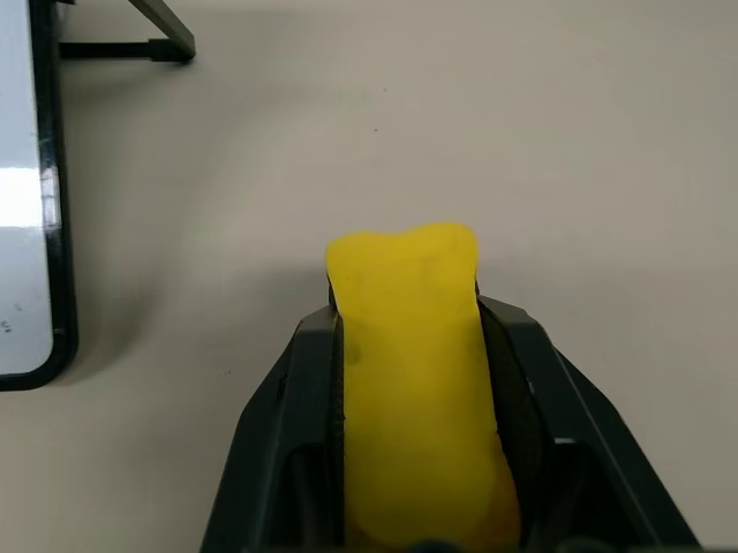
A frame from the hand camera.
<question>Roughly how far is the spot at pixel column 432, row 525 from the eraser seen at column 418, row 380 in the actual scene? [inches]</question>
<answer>0.9</answer>
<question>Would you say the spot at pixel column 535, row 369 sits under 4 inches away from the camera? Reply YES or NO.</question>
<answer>YES</answer>
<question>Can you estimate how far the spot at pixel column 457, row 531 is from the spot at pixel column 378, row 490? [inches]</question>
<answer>0.5</answer>
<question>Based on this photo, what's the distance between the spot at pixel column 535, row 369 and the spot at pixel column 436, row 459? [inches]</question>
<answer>0.9</answer>
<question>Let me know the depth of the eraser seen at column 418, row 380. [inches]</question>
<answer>3.2</answer>
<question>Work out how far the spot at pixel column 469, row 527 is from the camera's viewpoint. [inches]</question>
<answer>2.7</answer>
